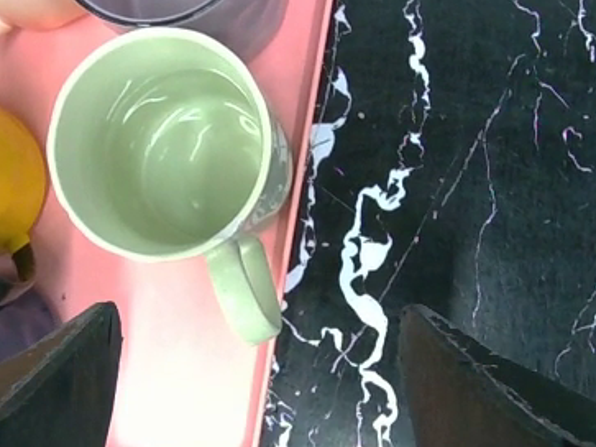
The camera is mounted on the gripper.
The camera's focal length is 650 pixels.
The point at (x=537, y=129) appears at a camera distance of 31 cm.
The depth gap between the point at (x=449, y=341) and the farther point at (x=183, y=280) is 20 cm.
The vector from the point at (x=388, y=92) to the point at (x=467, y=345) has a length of 22 cm.
